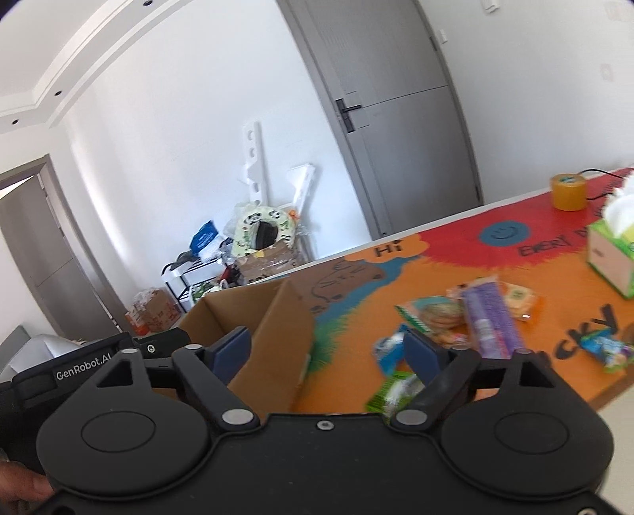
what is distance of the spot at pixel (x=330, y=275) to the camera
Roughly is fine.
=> About 2 feet
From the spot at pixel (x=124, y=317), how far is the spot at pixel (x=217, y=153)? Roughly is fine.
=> About 6 feet
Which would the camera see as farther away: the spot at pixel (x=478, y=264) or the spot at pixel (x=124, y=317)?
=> The spot at pixel (x=124, y=317)
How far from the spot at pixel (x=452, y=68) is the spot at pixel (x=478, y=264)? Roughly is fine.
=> About 5 feet
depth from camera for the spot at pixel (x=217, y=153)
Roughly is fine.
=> About 6 feet
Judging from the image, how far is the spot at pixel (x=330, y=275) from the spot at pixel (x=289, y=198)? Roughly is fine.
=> About 5 feet
